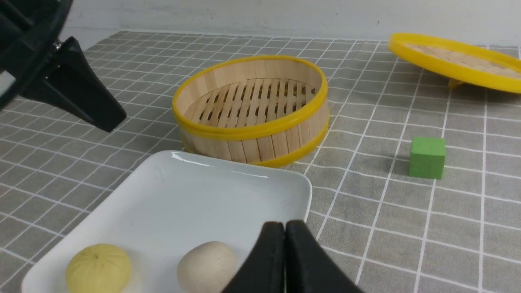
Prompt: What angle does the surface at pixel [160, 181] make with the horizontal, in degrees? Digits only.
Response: 23

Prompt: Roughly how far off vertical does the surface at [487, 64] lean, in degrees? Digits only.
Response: 80

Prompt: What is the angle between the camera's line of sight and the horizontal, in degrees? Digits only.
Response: 35

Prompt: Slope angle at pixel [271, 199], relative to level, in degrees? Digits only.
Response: 5

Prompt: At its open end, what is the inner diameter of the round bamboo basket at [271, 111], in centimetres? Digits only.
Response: 21.0

